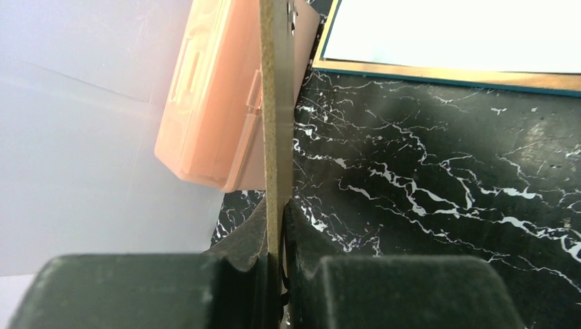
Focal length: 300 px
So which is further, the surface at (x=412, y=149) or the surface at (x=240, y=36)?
the surface at (x=240, y=36)
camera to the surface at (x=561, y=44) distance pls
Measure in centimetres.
32.1 centimeters
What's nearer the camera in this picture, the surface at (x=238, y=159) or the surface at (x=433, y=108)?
the surface at (x=433, y=108)
